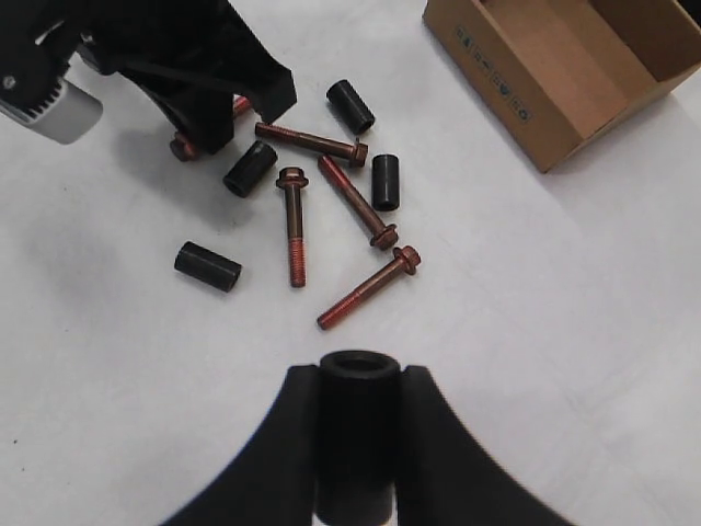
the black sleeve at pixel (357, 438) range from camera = 10.3cm
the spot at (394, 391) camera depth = 10.3cm
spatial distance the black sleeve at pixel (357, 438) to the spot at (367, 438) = 0.2cm
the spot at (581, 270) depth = 36.5cm
